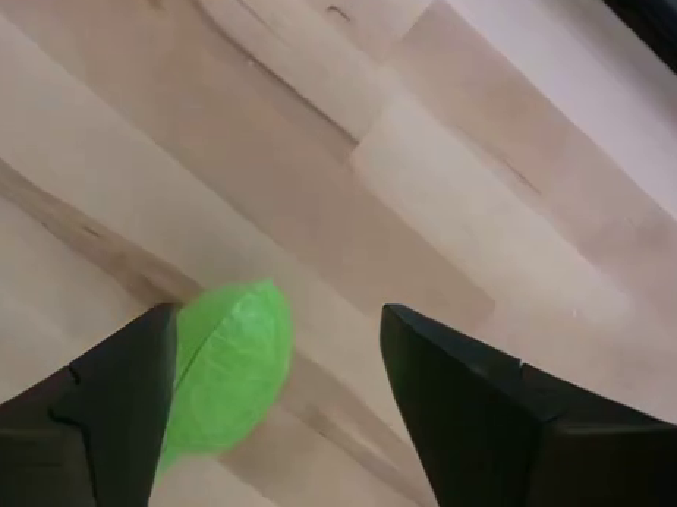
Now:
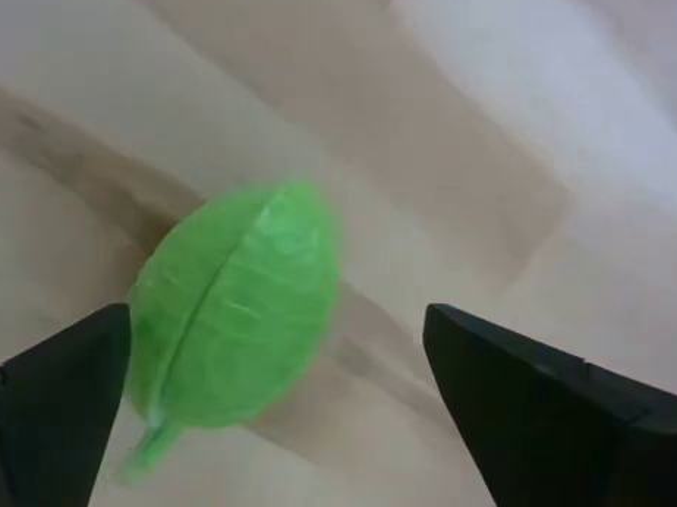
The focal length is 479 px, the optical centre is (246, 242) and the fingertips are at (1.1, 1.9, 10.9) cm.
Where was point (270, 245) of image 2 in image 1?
[239, 326]
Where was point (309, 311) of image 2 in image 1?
[264, 372]
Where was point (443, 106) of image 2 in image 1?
[388, 231]
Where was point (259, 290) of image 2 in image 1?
[229, 355]
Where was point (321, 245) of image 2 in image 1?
[276, 328]
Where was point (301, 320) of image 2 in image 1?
[258, 378]
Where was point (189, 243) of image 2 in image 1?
[188, 322]
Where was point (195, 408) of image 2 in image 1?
[184, 432]
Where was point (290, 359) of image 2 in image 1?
[252, 405]
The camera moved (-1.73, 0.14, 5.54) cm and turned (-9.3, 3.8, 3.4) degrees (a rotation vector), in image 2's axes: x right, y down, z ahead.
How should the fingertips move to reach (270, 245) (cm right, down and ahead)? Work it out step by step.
Same point in image 1: (239, 326)
Lens distortion: small
With the camera's turn undone = (239, 326) rotated by (9.3, -3.8, -3.4) degrees = (210, 249)
Parallax in x = 210 - 270 = -60 px
Pixels from centre = 210 - 246 = -36 px
Depth = (focal length · move right - pixels from centre · move ahead) / parallax = (479 · (-1.73) - (-36) · 5.54) / (-60) = (-828.67 - (-199.44)) / (-60) = -629.23 / (-60) = 10.5 cm
Right of the camera = (x - centre x) · depth / focal length = (270 - 246) · 10.5 / 479 = 0.5 cm
Down from the camera = (y - centre y) · depth / focal length = (245 - 242) · 10.5 / 479 = 0.1 cm
From the fingertips = (right, down, depth) - fingertips = (0.5, 0.1, 10.5) - (1.1, 1.9, 10.9) = (-0.6, -1.8, -0.4) cm
Between the fingers? no
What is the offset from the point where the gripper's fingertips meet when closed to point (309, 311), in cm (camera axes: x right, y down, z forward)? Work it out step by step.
Same point in image 1: (264, 372)
Lens distortion: small
With the camera's turn undone = (264, 372) rotated by (9.3, -3.8, -3.4) degrees = (237, 291)
Parallax in x = 237 - 309 = -72 px
Pixels from centre = 237 - 246 = -9 px
Depth = (focal length · move right - pixels from centre · move ahead) / parallax = (479 · (-1.73) - (-9) · 5.54) / (-72) = (-828.67 - (-49.86)) / (-72) = -778.81 / (-72) = 10.8 cm
Right of the camera = (x - centre x) · depth / focal length = (309 - 246) · 10.8 / 479 = 1.4 cm
Down from the camera = (y - centre y) · depth / focal length = (311 - 242) · 10.8 / 479 = 1.6 cm
From the fingertips = (right, down, depth) - fingertips = (1.4, 1.6, 10.8) - (1.1, 1.9, 10.9) = (0.3, -0.3, -0.1) cm
Between the fingers? yes
